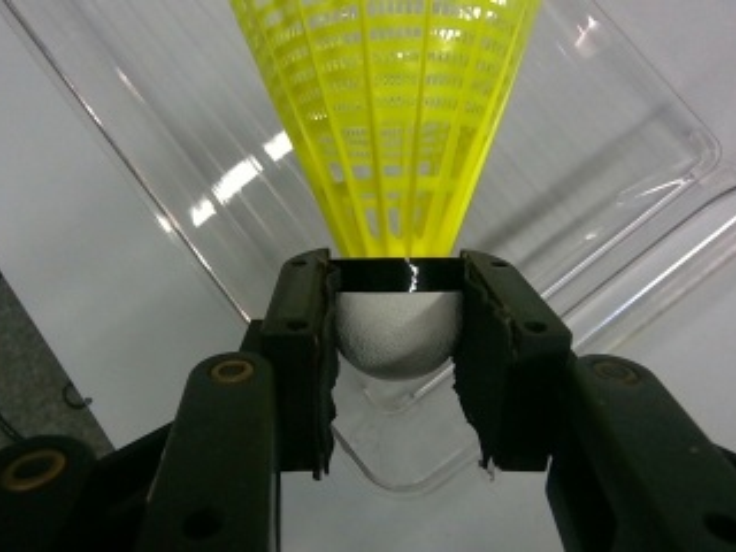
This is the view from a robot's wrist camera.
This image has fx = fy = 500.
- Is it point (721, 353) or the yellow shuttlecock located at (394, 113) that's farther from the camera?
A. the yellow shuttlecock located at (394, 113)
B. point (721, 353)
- B
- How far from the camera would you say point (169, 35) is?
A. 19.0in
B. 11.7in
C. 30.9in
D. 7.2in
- D
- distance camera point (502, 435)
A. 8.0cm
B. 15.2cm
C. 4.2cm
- A
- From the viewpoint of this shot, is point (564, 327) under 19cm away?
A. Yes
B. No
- A
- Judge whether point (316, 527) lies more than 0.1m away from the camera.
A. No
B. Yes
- B
